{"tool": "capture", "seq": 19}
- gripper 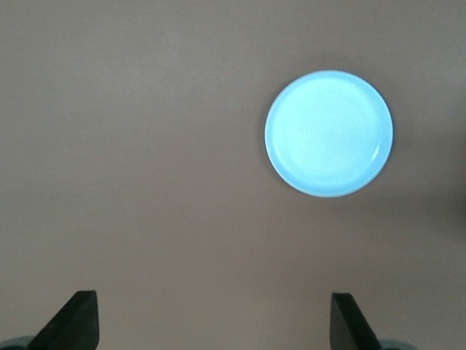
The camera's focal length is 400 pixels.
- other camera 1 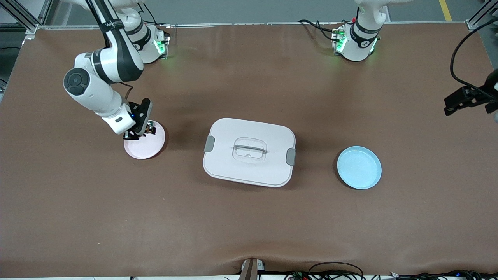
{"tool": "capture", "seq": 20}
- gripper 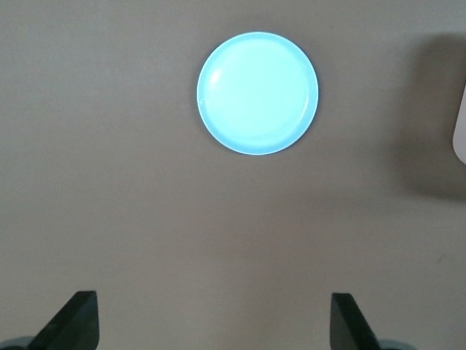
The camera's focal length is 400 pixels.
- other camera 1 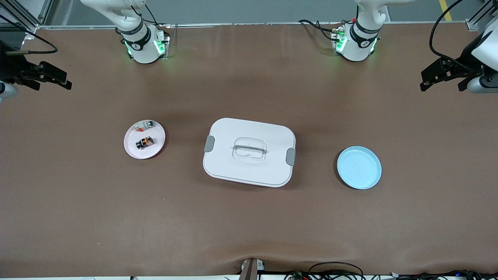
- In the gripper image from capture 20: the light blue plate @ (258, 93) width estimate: 0.186 metres
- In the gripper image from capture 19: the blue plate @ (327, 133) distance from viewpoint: 0.597 metres
